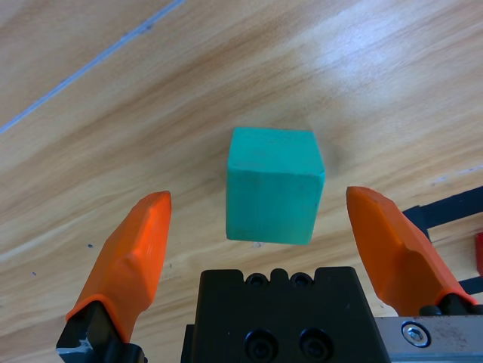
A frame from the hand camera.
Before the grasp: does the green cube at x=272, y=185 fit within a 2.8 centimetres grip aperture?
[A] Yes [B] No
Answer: [B]
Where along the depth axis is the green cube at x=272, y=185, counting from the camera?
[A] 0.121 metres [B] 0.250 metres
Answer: [A]
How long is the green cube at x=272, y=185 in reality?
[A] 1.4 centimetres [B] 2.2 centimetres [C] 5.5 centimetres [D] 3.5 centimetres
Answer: [C]
